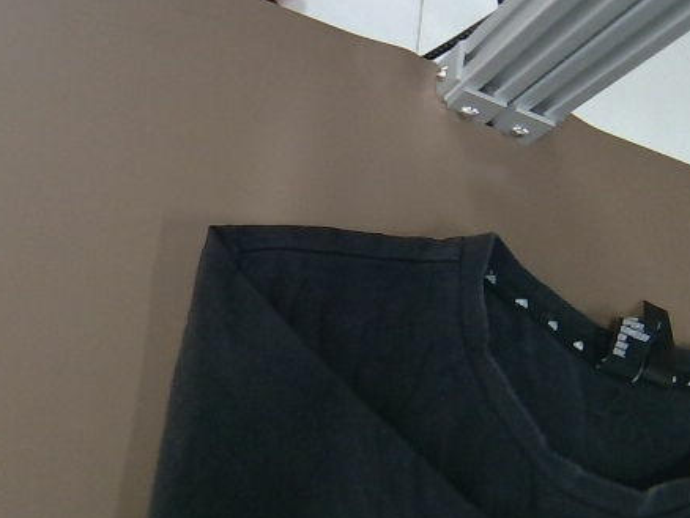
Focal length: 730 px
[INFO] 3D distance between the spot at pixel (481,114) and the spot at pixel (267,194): 13.5 cm
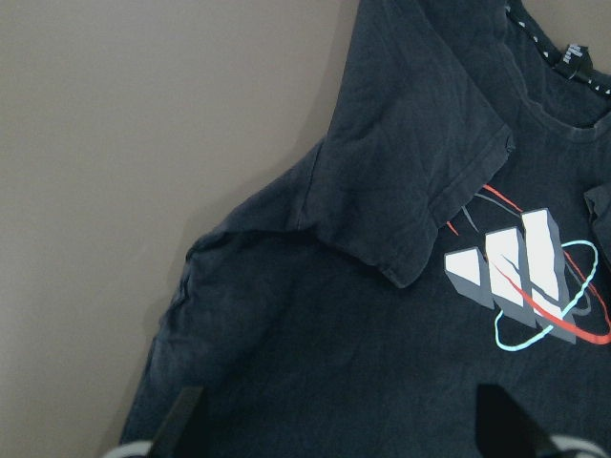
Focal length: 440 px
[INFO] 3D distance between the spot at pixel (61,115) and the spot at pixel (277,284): 18.7 cm
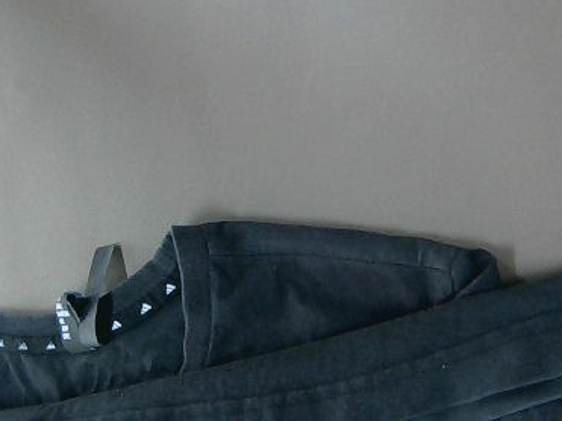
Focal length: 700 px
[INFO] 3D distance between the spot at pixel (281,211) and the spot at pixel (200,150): 6.5 cm
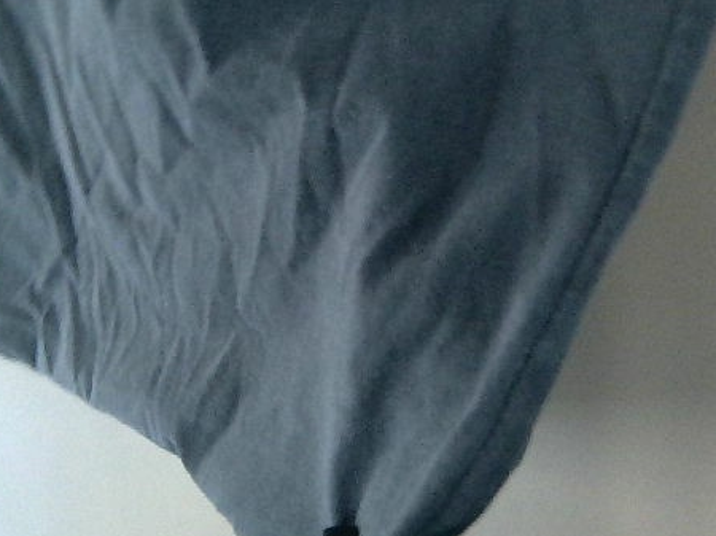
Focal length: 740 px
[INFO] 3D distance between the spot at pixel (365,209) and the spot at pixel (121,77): 9.5 cm
